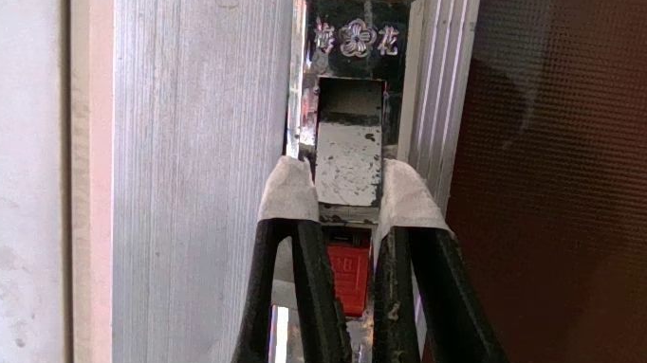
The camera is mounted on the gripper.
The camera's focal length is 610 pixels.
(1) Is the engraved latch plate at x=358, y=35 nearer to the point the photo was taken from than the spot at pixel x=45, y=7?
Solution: Yes
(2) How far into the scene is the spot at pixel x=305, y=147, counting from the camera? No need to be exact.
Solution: 12 centimetres
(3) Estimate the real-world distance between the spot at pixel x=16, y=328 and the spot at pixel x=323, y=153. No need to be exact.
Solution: 33 centimetres
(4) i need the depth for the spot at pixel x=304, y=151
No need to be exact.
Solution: 12 centimetres
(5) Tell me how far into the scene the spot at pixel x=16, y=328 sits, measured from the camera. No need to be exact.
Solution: 37 centimetres
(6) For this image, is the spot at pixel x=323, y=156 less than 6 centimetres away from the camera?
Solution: No
